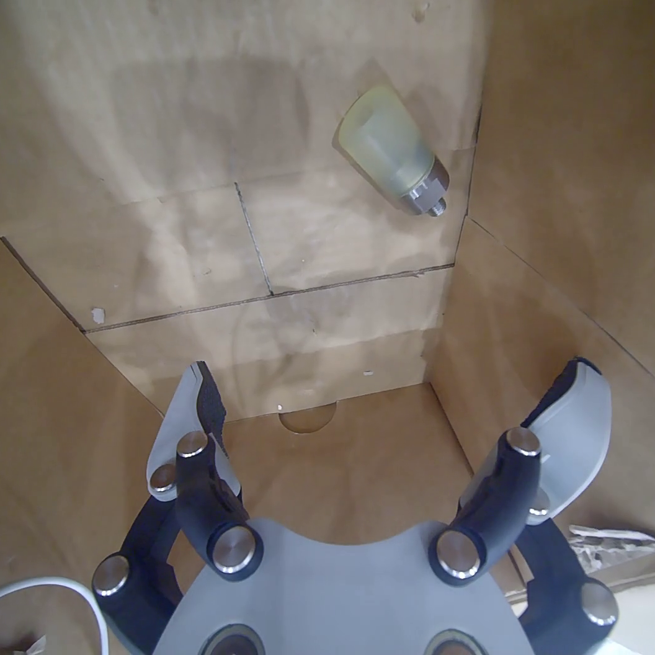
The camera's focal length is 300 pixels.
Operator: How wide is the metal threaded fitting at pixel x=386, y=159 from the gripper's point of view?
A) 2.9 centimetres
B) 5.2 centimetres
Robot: A
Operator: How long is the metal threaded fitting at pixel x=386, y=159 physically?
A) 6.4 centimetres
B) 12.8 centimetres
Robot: A
